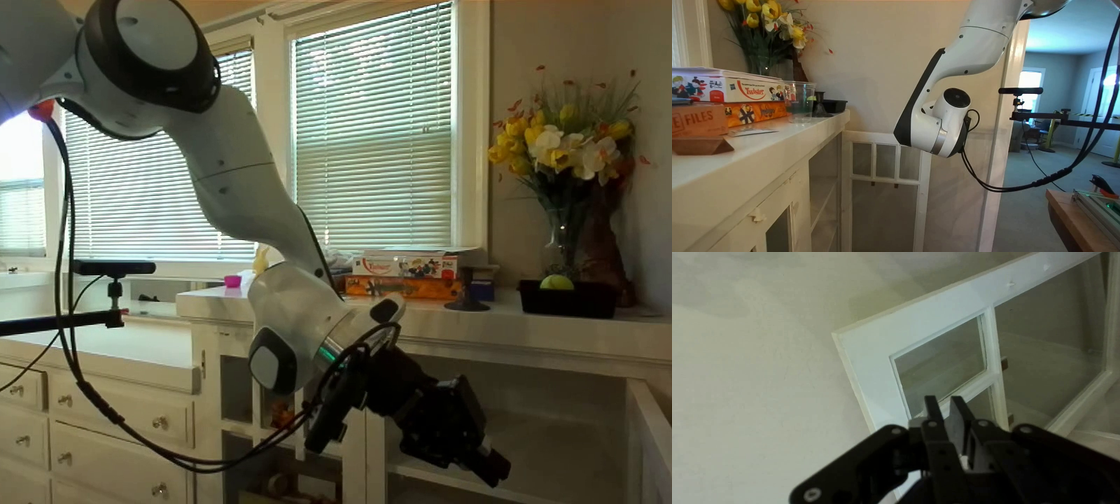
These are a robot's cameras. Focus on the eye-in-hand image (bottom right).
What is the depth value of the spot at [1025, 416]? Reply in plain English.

From where the picture was taken, the spot at [1025, 416] is about 712 mm away.

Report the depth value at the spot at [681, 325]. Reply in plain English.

The spot at [681, 325] is at a depth of 316 mm.

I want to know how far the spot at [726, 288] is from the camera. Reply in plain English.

Looking through the camera, the spot at [726, 288] is about 337 mm away.

